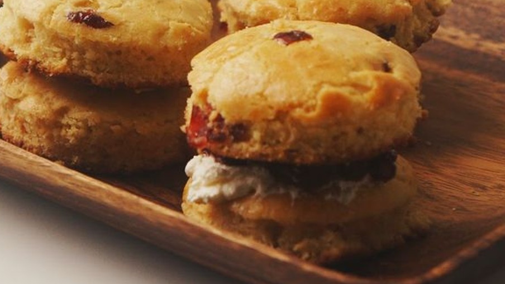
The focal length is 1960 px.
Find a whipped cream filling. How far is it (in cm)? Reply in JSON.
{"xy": [253, 183], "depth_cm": 54.1}
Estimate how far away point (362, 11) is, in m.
0.61
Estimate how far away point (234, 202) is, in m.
0.54
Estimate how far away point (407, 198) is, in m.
0.55
